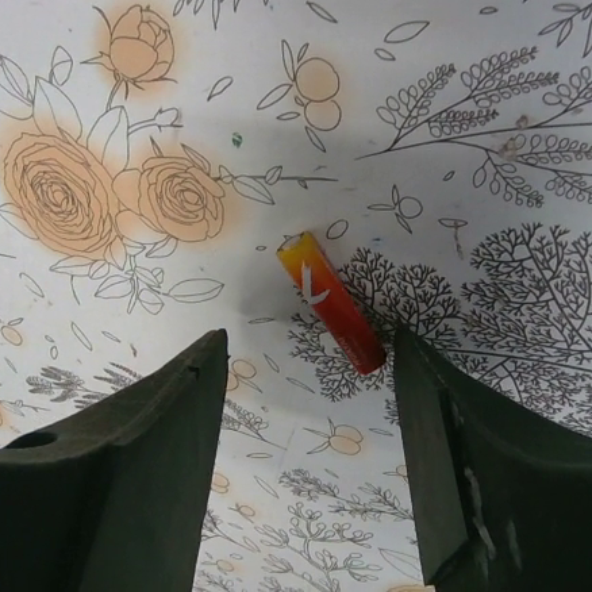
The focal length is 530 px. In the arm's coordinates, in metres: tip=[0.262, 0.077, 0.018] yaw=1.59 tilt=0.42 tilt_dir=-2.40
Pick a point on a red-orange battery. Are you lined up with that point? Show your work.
Red-orange battery: pixel (302, 254)
Spot straight below the gripper: (319, 323)
Offset right in the picture: about -0.003 m
Offset up in the picture: about 0.026 m
Picture right, in the arm's axes = (cos(yaw), sin(yaw)) = (cos(1.59), sin(1.59)) = (-0.019, 1.000)
Picture up, in the arm's axes = (-sin(yaw), cos(yaw)) = (-1.000, -0.019)
Move = offset right * picture right + offset up * picture up = -0.003 * (-0.019, 1.000) + 0.026 * (-1.000, -0.019) = (-0.026, -0.003) m
New position = tip + move = (0.262, 0.077) + (-0.026, -0.003) = (0.236, 0.074) m
Distance to move = sqrt((-0.026)^2 + (-0.003)^2) = 0.026 m
Lined up (within 0.02 m)? 0.026 >= 0.02, so no
